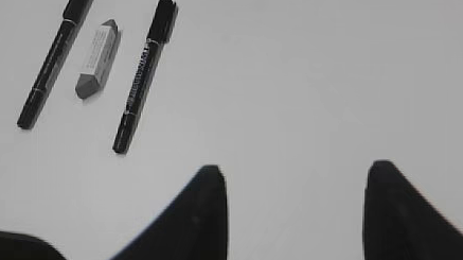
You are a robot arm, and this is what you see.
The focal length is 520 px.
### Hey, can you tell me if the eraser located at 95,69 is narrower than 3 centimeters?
yes

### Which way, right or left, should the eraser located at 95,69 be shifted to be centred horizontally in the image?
right

